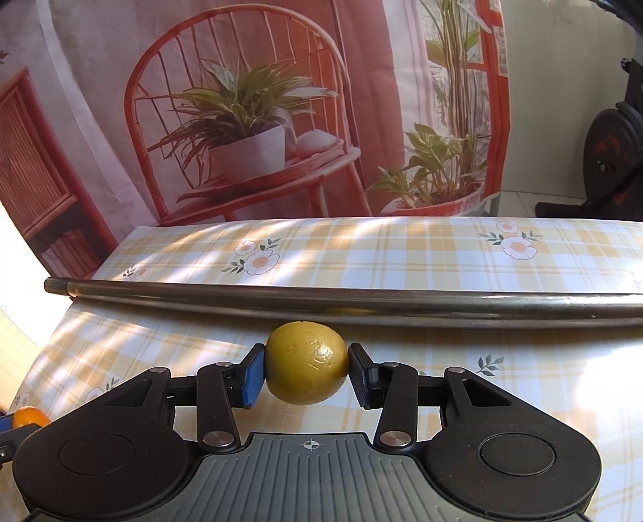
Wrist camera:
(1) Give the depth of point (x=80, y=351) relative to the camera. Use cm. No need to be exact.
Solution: 28 centimeters
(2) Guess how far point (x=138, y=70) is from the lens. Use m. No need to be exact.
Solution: 0.34 meters
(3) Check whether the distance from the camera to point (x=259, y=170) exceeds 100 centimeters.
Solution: nope
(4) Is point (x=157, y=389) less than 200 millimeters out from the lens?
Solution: yep
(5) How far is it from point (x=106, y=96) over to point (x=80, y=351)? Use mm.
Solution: 410 millimeters
